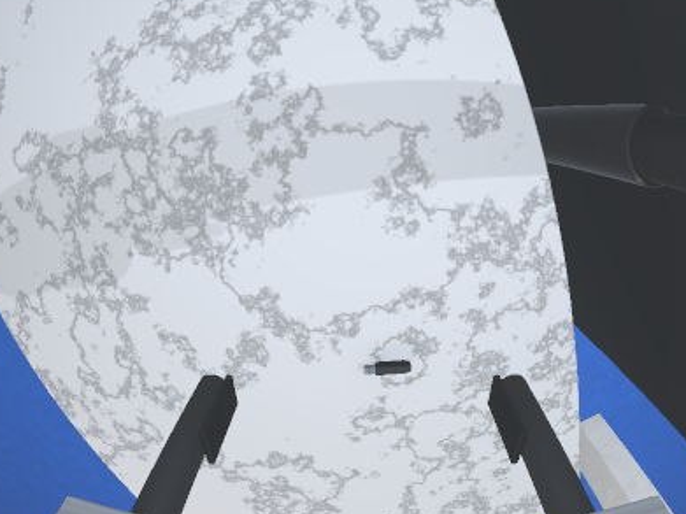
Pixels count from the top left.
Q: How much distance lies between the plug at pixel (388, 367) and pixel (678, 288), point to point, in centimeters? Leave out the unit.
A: 55.3
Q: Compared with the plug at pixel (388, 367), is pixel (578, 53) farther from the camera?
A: Yep.
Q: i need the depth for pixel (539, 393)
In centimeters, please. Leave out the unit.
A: 42.4
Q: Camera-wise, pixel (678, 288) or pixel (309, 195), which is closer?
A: pixel (309, 195)
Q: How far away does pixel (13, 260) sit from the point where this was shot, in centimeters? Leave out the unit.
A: 36.7
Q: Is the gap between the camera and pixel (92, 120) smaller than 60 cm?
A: Yep.
